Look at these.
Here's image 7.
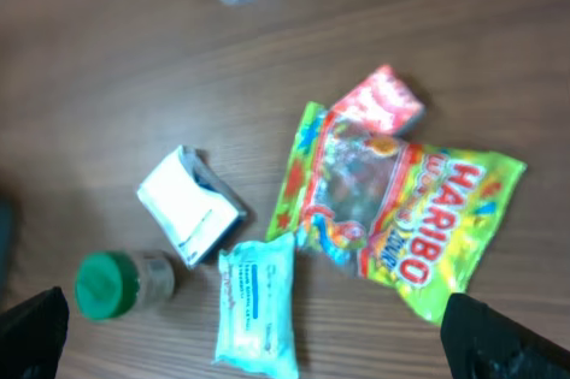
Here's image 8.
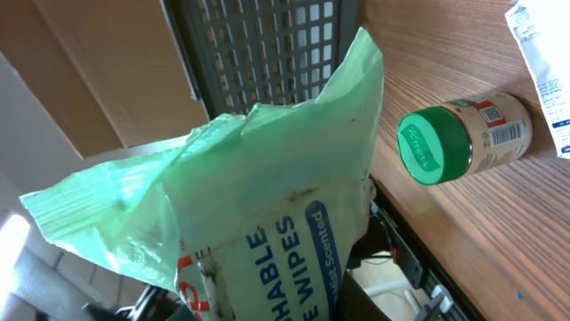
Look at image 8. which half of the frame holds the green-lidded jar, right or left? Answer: Right.
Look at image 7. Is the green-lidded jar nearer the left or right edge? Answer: Left.
